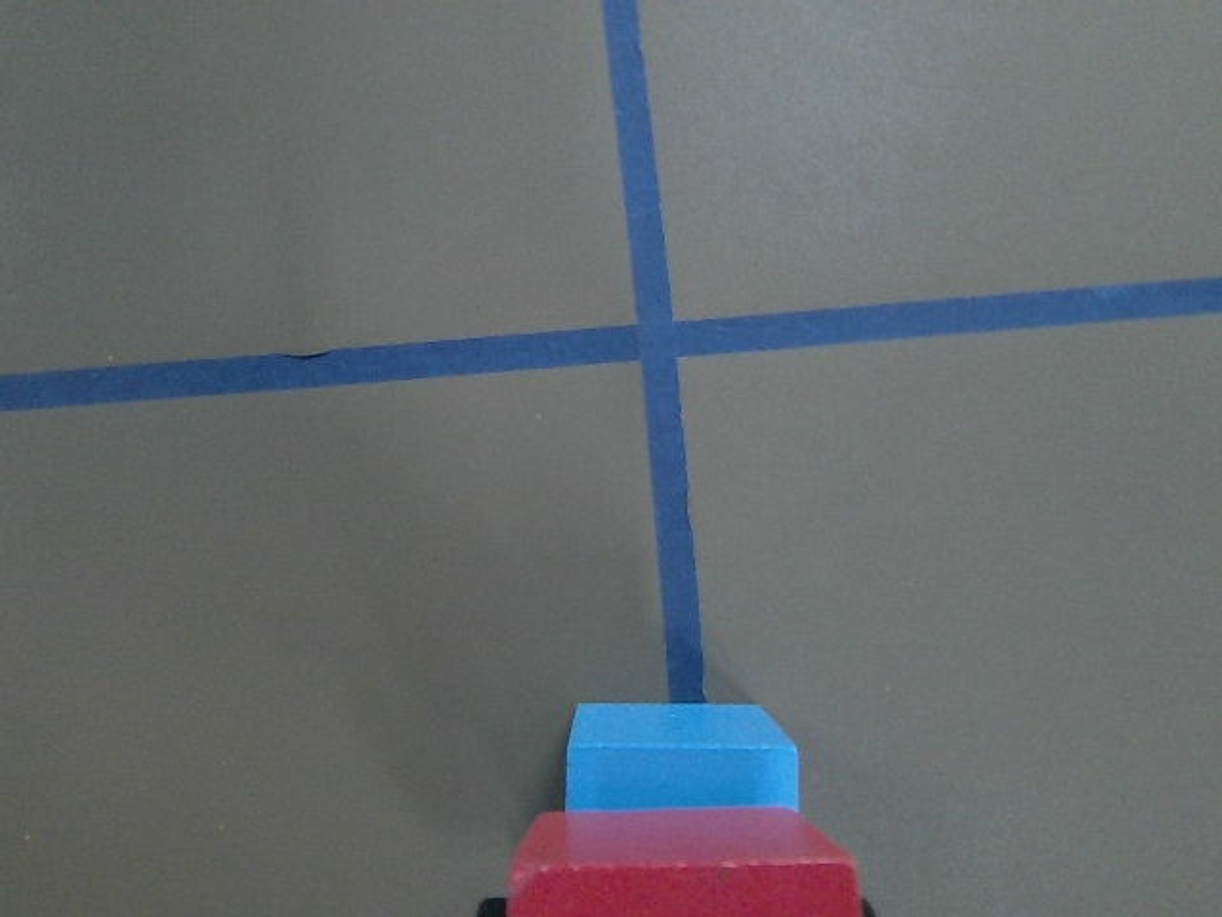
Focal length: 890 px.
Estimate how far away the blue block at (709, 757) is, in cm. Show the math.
Actual span ≈ 4.9 cm
Edges: (566, 757), (797, 757)
Apparent span = 797 - 566 = 231 px
Distance from the camera = focal length × actual span / apparent span = 890 × 4.9 / 231 = 18.9 cm
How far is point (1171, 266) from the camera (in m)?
0.247
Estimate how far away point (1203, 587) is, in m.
0.238
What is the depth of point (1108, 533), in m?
0.239
